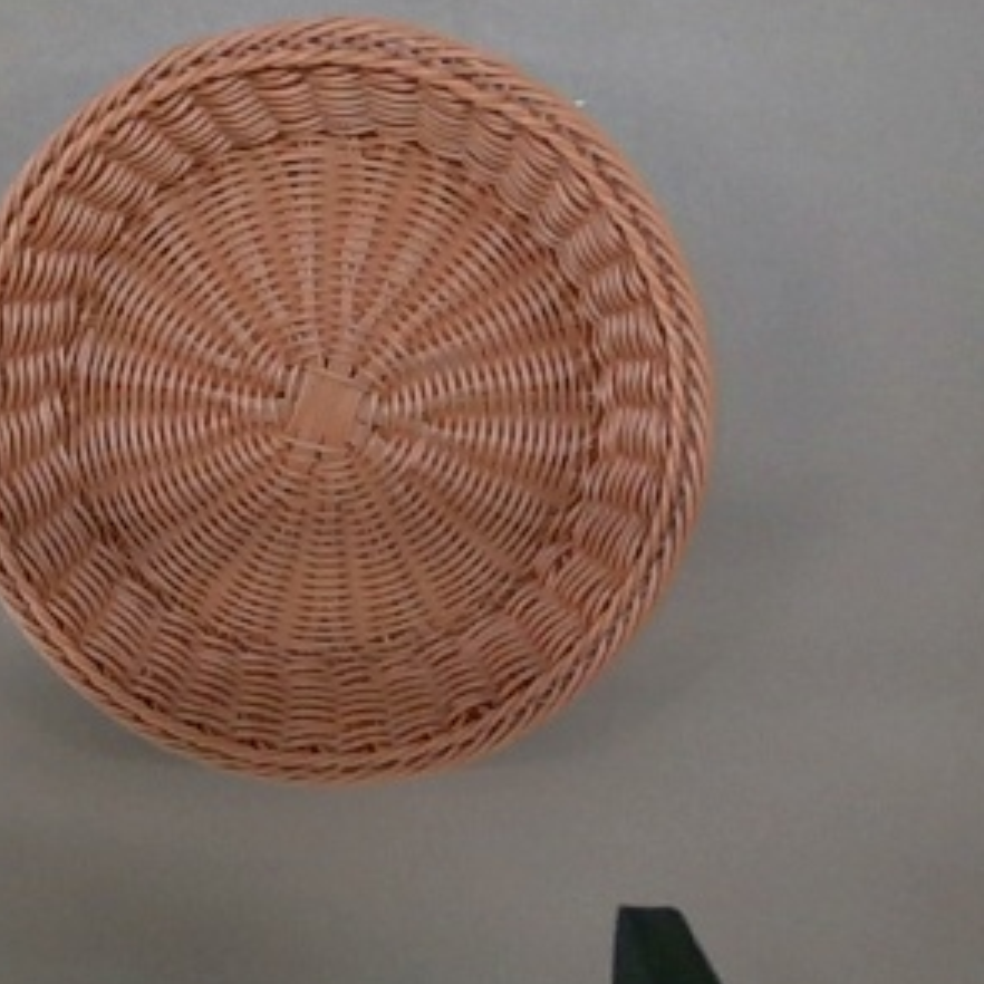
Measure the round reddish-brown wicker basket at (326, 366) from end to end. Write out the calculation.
Actual size ≈ 29.0 cm
Opposite edges: (60, 669), (597, 132)
Size in the image = √((597 − 60)² + (669 − 132)²) = 759 px
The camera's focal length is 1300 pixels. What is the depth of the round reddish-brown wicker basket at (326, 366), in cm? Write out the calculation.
Depth = focal length × actual size ÷ size in the image = 1300 × 29.0 ÷ 759 = 49.7 cm
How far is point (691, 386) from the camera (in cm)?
48.1
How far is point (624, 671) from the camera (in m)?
0.568
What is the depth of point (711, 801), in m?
0.579
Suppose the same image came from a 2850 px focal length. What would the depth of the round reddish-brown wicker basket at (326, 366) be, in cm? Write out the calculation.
Depth = focal length × actual size ÷ size in the image = 2850 × 29.0 ÷ 759 = 108.9 cm
